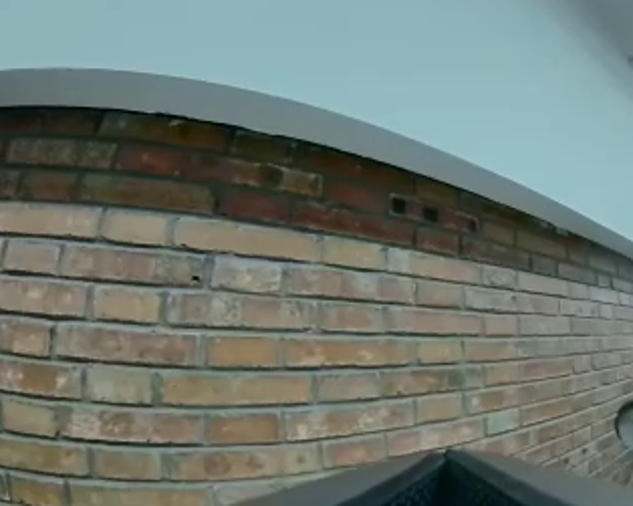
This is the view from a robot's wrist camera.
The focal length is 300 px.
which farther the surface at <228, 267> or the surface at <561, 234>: the surface at <561, 234>
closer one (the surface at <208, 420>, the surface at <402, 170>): the surface at <208, 420>
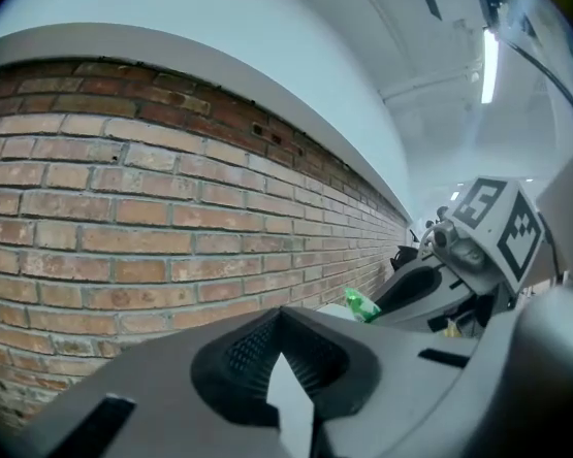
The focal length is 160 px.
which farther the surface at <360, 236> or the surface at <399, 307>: the surface at <360, 236>
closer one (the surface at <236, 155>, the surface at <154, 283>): the surface at <154, 283>
